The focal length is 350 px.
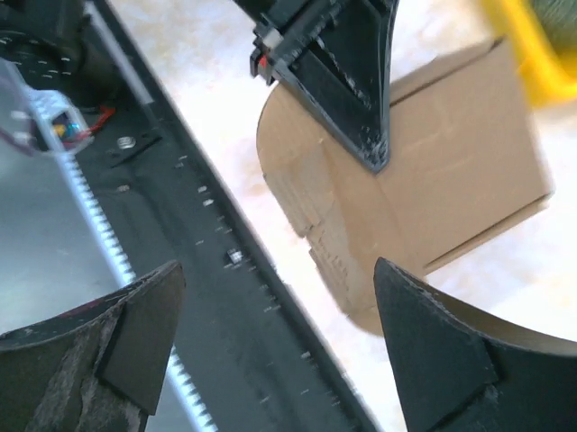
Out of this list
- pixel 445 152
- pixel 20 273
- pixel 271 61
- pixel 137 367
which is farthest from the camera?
pixel 20 273

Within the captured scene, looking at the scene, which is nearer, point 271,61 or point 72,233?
point 271,61

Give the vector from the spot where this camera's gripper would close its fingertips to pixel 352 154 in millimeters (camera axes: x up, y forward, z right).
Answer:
(57, 55, 41)

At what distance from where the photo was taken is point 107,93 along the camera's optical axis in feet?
1.299

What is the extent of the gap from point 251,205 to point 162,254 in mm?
106

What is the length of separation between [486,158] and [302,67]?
0.435 feet

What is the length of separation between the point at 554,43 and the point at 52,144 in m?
0.531

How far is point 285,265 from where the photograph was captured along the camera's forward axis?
0.361 m

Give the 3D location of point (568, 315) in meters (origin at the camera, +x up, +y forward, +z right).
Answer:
(-0.090, 0.324, 0.259)

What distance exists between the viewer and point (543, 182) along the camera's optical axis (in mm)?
227

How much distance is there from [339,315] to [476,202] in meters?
0.177

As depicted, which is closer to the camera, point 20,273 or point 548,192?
point 548,192

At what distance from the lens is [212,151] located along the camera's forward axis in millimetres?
392

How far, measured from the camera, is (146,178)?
15.37 inches

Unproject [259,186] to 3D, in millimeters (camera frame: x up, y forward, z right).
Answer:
(35, 379, -31)

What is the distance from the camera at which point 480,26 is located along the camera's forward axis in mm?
380

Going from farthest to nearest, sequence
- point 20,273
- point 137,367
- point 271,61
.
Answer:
point 20,273 > point 271,61 > point 137,367

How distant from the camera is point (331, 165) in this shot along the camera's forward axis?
0.209 m

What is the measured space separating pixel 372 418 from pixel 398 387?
0.248m

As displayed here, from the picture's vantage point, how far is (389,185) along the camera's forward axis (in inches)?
8.66

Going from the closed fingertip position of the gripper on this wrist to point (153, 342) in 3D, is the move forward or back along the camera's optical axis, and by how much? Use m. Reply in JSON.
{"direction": "back", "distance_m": 0.037}

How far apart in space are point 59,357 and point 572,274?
409 millimetres

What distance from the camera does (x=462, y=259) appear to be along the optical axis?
34.3 centimetres

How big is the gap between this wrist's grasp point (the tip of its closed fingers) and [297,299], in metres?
0.215

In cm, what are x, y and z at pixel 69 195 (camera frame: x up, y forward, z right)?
(2.6, 39.7, -24.8)

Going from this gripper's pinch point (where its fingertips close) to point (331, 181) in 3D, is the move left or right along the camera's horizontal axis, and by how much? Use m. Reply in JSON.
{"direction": "right", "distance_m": 0.029}
